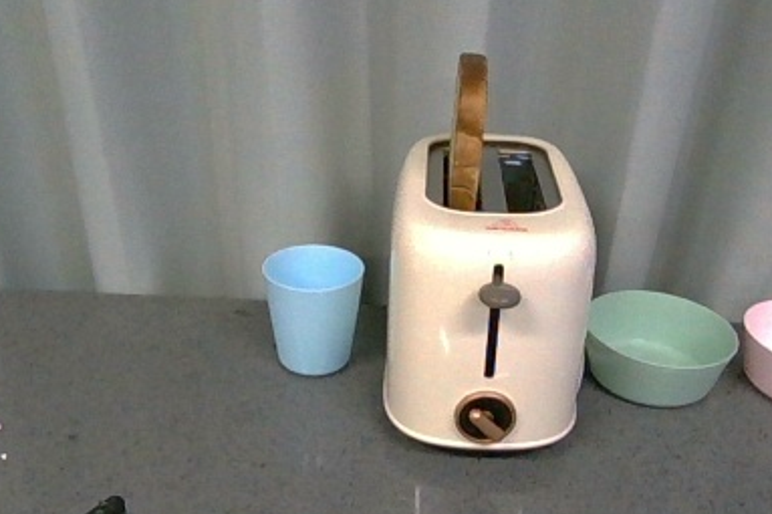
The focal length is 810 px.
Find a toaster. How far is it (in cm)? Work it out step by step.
Location: (492, 281)
Endpoints: (389, 286), (589, 300)
Size in the image = √((589 − 389)² + (300 − 286)²) = 200 px
Actual size ≈ 12.5 cm
Distance = focal length × actual size ÷ size in the image = 810 × 12.5 ÷ 200 = 50.6 cm
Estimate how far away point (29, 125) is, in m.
0.691
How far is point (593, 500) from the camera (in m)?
0.527
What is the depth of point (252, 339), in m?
0.692
